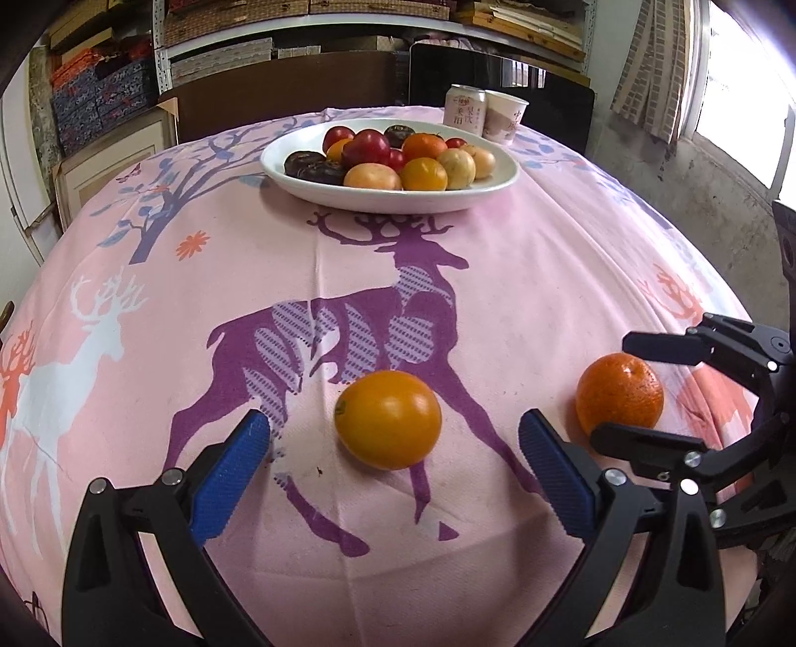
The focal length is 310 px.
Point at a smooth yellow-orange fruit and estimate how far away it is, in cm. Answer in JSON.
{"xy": [387, 419], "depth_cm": 9.6}
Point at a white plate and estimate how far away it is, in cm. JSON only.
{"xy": [477, 191], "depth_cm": 20.0}
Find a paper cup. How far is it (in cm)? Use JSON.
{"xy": [504, 116], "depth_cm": 37.2}
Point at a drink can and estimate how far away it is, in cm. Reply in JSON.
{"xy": [464, 108], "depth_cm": 36.2}
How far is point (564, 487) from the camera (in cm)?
7.2
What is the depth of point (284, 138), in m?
0.283
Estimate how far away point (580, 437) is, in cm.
12.5
